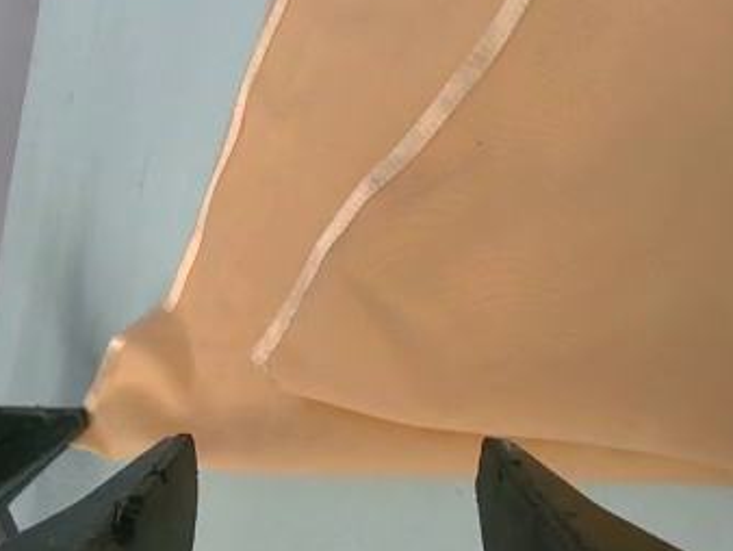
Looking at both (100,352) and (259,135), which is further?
(100,352)

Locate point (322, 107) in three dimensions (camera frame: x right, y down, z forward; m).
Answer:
(-0.018, -0.067, 0.349)

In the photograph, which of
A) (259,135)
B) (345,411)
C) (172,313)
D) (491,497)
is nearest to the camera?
(491,497)

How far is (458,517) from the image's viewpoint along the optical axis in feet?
0.895

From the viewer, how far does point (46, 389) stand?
2.001 ft

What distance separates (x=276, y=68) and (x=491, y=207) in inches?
5.91

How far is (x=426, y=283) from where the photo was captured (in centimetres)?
28.6

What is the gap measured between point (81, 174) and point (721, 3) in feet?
1.487

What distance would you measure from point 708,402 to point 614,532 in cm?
12.4

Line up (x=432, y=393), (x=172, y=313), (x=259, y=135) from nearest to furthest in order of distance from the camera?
(x=432, y=393) → (x=259, y=135) → (x=172, y=313)

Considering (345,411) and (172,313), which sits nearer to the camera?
(345,411)

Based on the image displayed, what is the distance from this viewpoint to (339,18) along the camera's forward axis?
34.4 cm

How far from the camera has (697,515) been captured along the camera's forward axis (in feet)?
0.686

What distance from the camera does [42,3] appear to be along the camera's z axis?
66.2 centimetres

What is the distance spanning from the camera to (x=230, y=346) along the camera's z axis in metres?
0.395

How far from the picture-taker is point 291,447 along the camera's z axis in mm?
347

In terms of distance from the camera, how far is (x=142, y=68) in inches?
19.69

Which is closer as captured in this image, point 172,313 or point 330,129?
point 330,129

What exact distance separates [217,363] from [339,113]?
0.137 meters

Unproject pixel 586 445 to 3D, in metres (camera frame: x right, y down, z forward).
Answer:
(0.061, 0.047, 0.234)

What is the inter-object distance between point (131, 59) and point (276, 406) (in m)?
0.264

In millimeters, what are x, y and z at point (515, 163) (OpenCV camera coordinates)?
(45, -34, 263)

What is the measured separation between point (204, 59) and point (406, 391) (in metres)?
0.229
